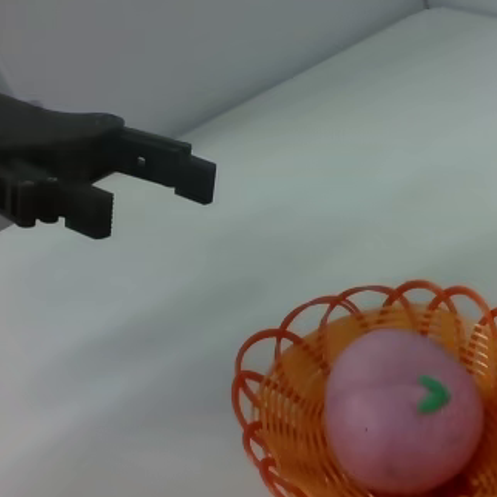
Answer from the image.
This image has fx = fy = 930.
**Question:** To push the peach off the nearer of the photo's left and right edges, which side of it do I poke, left or right?
A) left
B) right
**Answer:** A

**Question:** If you kept only the pixel columns with index below width / 2, would the peach still be visible?
A) yes
B) no
**Answer:** B

